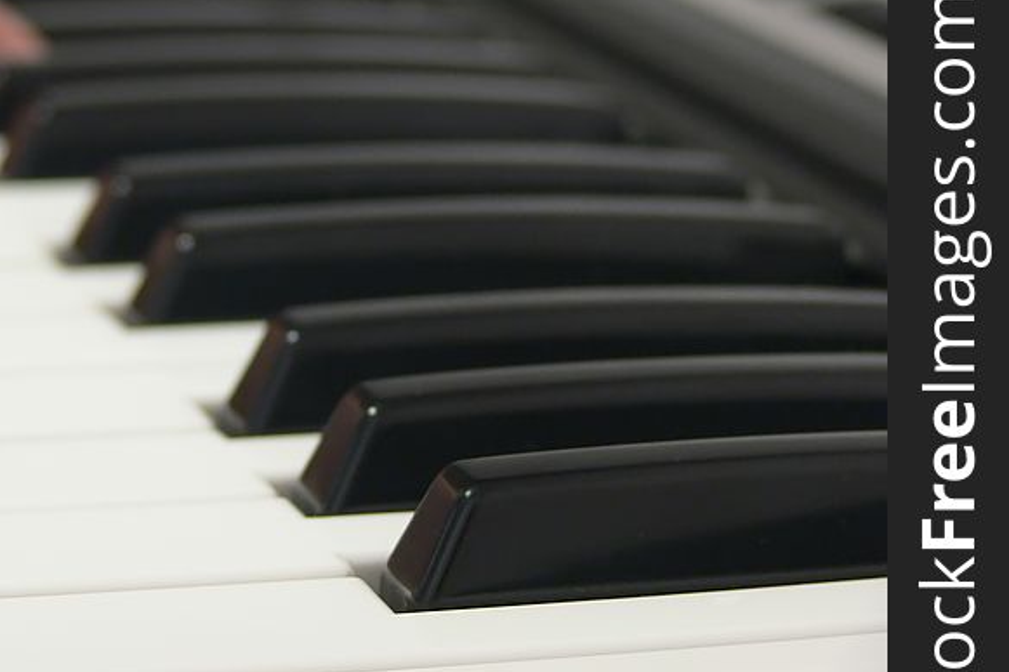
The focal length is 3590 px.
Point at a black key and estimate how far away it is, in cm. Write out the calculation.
Position in the image: (471, 249)
Endpoints: (148, 264), (836, 238)
Size in pixels = sqrt((836 - 148)^2 + (264 - 238)^2) = 688 px
True size: about 8.4 cm
Distance = focal length * true size / size in pixels = 3590 * 8.4 / 688 = 43.8 cm
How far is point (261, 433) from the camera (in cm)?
39.1
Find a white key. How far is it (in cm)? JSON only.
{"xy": [282, 631], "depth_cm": 34.1}
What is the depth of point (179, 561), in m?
0.354
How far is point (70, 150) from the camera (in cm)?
48.2
